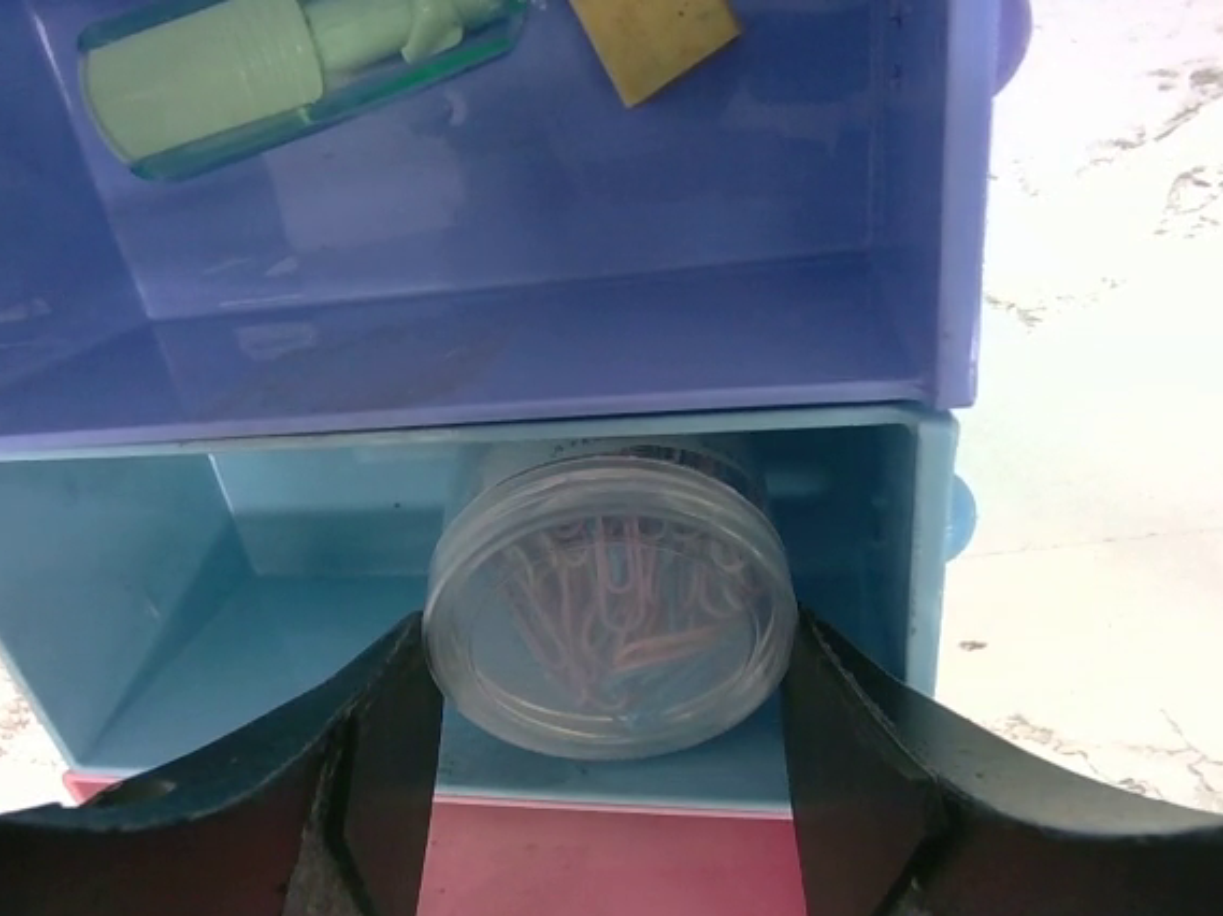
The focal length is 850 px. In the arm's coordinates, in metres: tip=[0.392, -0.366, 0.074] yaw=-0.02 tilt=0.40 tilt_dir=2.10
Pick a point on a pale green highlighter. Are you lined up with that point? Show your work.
Pale green highlighter: at (205, 84)
Where the gripper would land: (615, 624)
Gap right in the image ≈ -0.081 m
Gap up in the image ≈ 0.083 m
Image right, in the arm's axes = (cos(yaw), sin(yaw)) = (cos(-0.02), sin(-0.02)) = (1.000, -0.020)
Image up, in the arm's axes = (-sin(yaw), cos(yaw)) = (0.020, 1.000)
Move = gap right × image right + gap up × image up = -0.081 × (1.000, -0.020) + 0.083 × (0.020, 1.000) = (-0.079, 0.085) m
Target = tip + move = (0.392, -0.366) + (-0.079, 0.085) = (0.313, -0.281) m
Length of the move = √((-0.079)² + 0.085²) = 0.116 m
Lined up (within 0.02 m)? 0.116 ≥ 0.02, so no
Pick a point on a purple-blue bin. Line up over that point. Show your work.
Purple-blue bin: at (499, 248)
Where the gripper would land: (615, 624)
Gap right in the image ≈ -0.035 m
Gap up in the image ≈ 0.051 m
Image right, in the arm's axes = (cos(yaw), sin(yaw)) = (cos(-0.02), sin(-0.02)) = (1.000, -0.020)
Image up, in the arm's axes = (-sin(yaw), cos(yaw)) = (0.020, 1.000)
Move = gap right × image right + gap up × image up = -0.035 × (1.000, -0.020) + 0.051 × (0.020, 1.000) = (-0.034, 0.052) m
Target = tip + move = (0.392, -0.366) + (-0.034, 0.052) = (0.358, -0.314) m
Length of the move = √((-0.034)² + 0.052²) = 0.062 m
Lined up to begin with (within 0.02 m)? 0.062 ≥ 0.02, so no
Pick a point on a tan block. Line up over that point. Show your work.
Tan block: at (648, 41)
Where the gripper would land: (615, 624)
Gap right in the image ≈ -0.002 m
Gap up in the image ≈ 0.089 m
Image right, in the arm's axes = (cos(yaw), sin(yaw)) = (cos(-0.02), sin(-0.02)) = (1.000, -0.020)
Image up, in the arm's axes = (-sin(yaw), cos(yaw)) = (0.020, 1.000)
Move = gap right × image right + gap up × image up = -0.002 × (1.000, -0.020) + 0.089 × (0.020, 1.000) = (0.000, 0.089) m
Target = tip + move = (0.392, -0.366) + (0.000, 0.089) = (0.392, -0.277) m
Length of the move = √(0.000² + 0.089²) = 0.089 m
Lined up to begin with (within 0.02 m)? 0.089 ≥ 0.02, so no
